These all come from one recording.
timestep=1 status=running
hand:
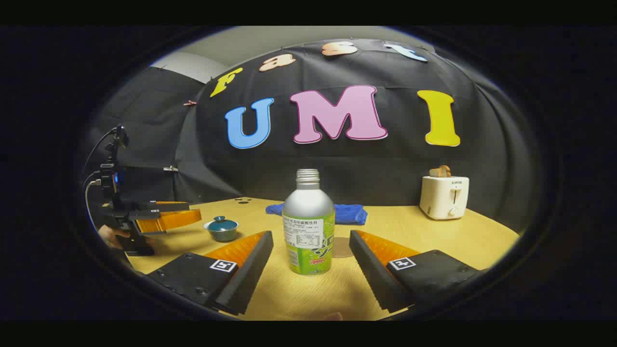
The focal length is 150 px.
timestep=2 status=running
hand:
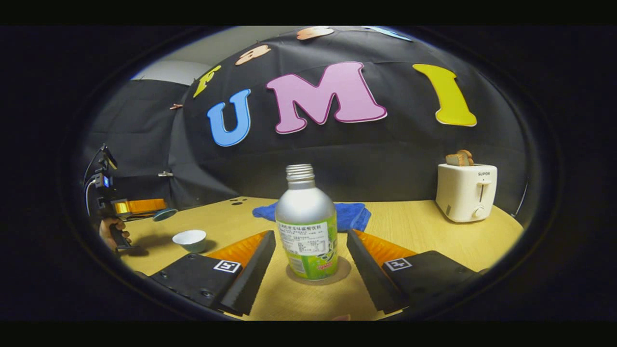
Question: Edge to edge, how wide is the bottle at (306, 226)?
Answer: 0.07 m.

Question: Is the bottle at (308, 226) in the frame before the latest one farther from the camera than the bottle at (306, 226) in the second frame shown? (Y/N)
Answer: Y.

